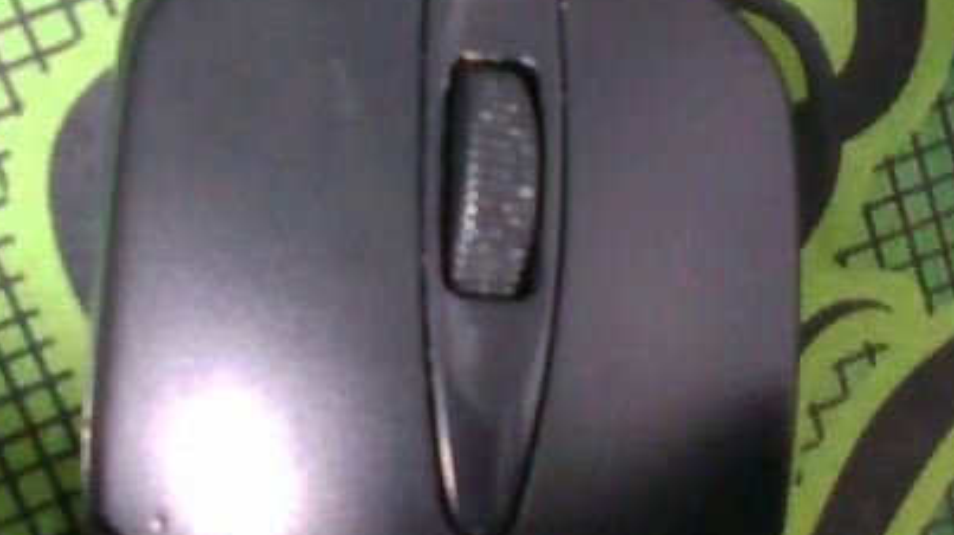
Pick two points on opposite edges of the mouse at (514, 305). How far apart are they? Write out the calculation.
Physical size ~ 5.4 cm
Opposite edges: (91, 305), (796, 305)
Size in pixels = 796 - 91 = 705 px
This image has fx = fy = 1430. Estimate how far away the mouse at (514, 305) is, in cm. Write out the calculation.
Depth = focal length * physical size / size in pixels = 1430 * 5.4 / 705 = 11.0 cm
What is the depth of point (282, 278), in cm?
10.4
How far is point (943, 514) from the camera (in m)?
0.144
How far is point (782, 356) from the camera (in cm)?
11.0
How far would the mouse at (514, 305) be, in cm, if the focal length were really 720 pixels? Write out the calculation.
Depth = focal length * physical size / size in pixels = 720 * 5.4 / 705 = 5.5 cm
